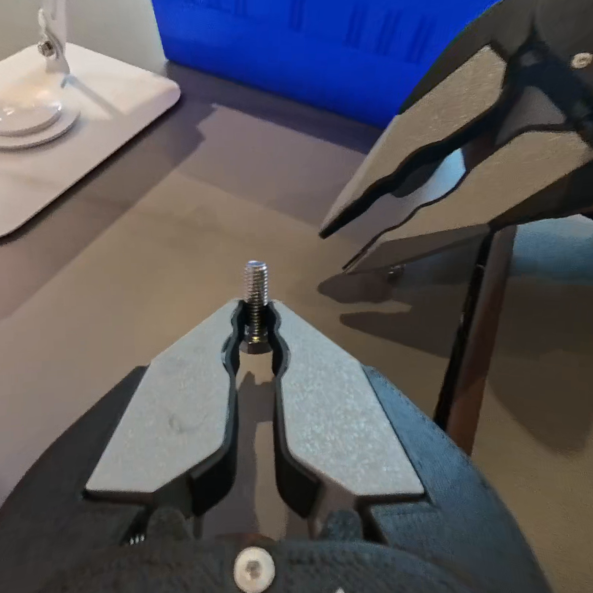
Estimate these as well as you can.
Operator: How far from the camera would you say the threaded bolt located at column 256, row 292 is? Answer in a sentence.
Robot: In camera coordinates, the threaded bolt located at column 256, row 292 has a depth of 13.3 centimetres.
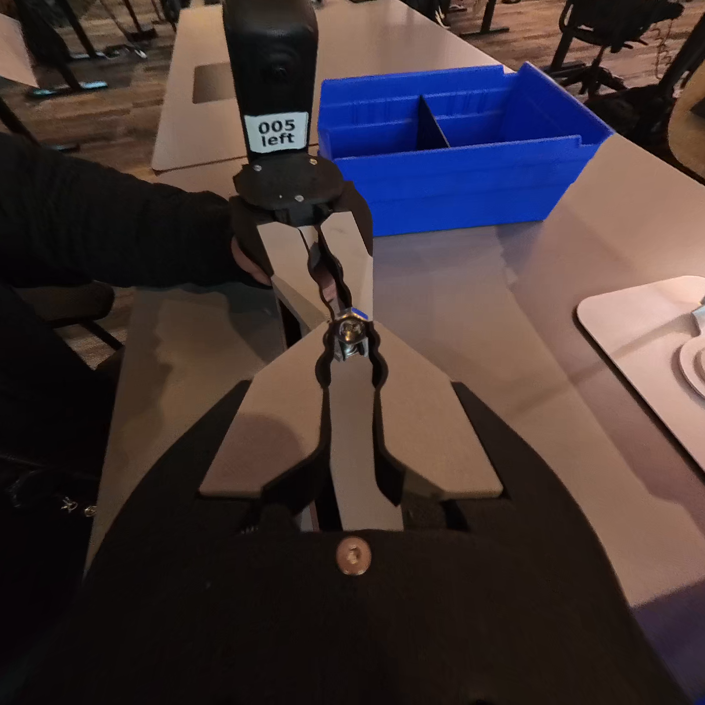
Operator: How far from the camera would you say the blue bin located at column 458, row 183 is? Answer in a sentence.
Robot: In camera coordinates, the blue bin located at column 458, row 183 has a depth of 31.9 centimetres.
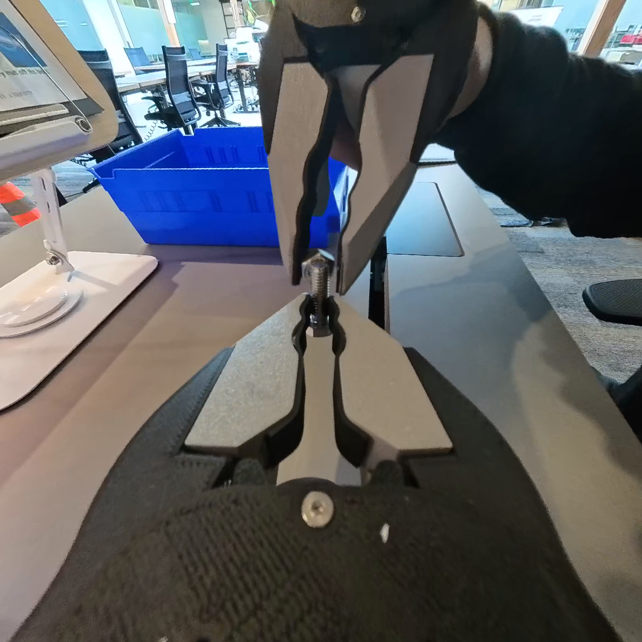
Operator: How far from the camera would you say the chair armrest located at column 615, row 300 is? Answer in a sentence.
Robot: In camera coordinates, the chair armrest located at column 615, row 300 has a depth of 36.2 centimetres.
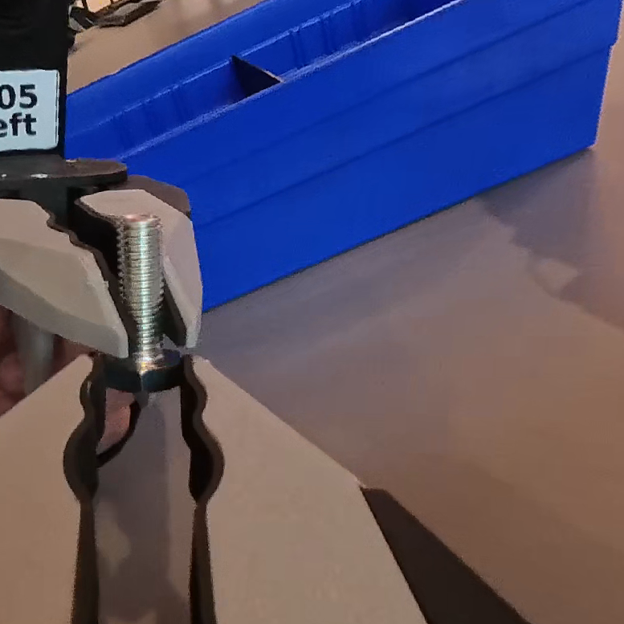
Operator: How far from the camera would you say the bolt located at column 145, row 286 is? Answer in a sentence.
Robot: In camera coordinates, the bolt located at column 145, row 286 has a depth of 13.6 centimetres.
